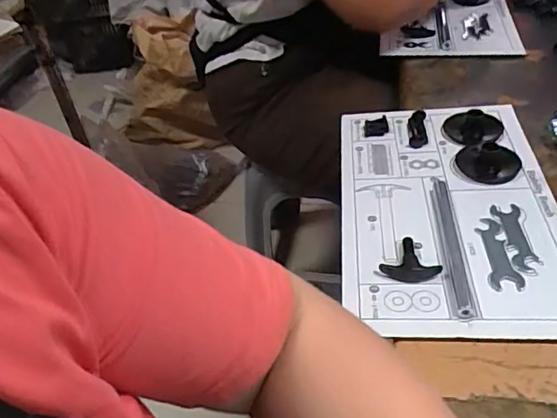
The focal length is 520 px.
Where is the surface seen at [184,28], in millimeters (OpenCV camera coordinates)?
(-367, -704, 2034)

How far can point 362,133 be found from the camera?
0.702 m

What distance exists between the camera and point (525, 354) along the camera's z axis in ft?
1.411

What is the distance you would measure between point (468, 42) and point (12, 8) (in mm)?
1235

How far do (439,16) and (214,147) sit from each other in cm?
128.7

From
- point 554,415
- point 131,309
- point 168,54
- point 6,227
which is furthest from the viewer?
point 168,54

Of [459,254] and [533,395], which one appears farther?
[459,254]

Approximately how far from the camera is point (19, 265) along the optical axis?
0.587 ft

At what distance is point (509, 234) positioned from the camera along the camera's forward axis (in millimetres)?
530

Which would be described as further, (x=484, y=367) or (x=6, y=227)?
(x=484, y=367)

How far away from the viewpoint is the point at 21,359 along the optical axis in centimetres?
17.4

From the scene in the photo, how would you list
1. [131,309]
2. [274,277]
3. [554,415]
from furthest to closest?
[554,415] → [274,277] → [131,309]

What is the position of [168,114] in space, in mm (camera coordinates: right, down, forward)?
(-464, -400, 2206)

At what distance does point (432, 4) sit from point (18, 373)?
1023 mm

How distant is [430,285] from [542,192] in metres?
0.193

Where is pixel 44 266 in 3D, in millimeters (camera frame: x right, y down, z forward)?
(-83, 20, 185)

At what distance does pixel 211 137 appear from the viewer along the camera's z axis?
208.5 cm

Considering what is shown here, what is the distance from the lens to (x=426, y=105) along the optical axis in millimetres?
734

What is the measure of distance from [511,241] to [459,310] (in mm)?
114

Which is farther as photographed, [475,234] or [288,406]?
[475,234]

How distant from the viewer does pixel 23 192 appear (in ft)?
0.610

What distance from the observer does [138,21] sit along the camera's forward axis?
2.084 m

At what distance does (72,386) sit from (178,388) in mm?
84
